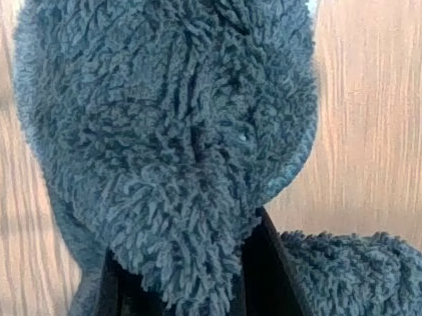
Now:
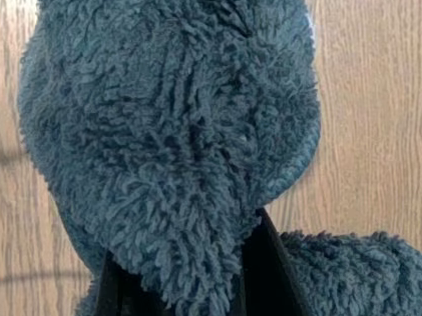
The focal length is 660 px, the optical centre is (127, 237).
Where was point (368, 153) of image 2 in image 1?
[378, 93]
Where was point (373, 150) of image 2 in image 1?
[383, 89]
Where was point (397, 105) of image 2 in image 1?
[411, 41]
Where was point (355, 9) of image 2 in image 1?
out of view
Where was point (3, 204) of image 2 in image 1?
out of view
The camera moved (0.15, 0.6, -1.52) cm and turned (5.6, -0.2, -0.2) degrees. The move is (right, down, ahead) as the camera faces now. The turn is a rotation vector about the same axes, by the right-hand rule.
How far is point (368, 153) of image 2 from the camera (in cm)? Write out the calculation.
Match in image 1: (378, 93)
Lens distortion: small
Corrected for the turn = (378, 93) rotated by (-5.6, 0.2, 0.2) degrees = (377, 160)
Parallax in x = 377 - 368 = 9 px, too small to triangulate
Estimated depth ≈ 48.1 cm
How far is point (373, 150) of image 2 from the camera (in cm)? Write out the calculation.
Match in image 1: (383, 89)
Lens distortion: small
Corrected for the turn = (383, 89) rotated by (-5.6, 0.2, 0.2) degrees = (382, 156)
Parallax in x = 382 - 373 = 9 px, too small to triangulate
Estimated depth ≈ 48.0 cm
